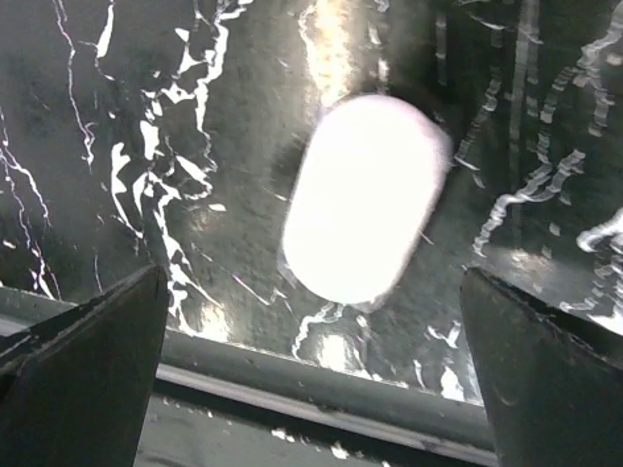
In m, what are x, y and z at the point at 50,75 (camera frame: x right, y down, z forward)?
(-0.100, -0.060, 0.195)

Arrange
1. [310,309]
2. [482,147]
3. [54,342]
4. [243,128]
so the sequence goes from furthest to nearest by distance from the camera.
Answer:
[310,309] → [243,128] → [482,147] → [54,342]

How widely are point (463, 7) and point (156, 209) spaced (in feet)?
0.44

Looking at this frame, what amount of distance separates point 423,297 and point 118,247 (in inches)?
5.10

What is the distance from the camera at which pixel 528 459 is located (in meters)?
0.10

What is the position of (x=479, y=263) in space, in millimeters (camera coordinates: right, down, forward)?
(54, 9, 166)

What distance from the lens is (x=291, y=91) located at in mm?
164

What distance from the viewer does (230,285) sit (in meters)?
0.21

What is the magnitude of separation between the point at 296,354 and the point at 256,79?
0.360 ft

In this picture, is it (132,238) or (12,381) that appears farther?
(132,238)

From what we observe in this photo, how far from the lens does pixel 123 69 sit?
0.598 feet

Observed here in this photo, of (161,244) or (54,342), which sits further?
(161,244)

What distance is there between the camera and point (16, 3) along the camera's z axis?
0.612ft

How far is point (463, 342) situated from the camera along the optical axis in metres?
0.18

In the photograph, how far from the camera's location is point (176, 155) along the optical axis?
7.49 inches

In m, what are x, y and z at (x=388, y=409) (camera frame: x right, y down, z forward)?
(0.033, 0.074, 0.220)

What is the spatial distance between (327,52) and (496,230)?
7.5cm

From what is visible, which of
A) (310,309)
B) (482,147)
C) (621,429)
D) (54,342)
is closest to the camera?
(621,429)

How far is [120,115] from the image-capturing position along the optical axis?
192mm

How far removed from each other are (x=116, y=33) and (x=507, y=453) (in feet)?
0.57

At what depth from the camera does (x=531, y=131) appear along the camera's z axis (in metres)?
0.14

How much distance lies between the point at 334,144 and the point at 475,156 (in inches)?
1.65

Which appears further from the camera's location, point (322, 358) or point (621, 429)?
point (322, 358)
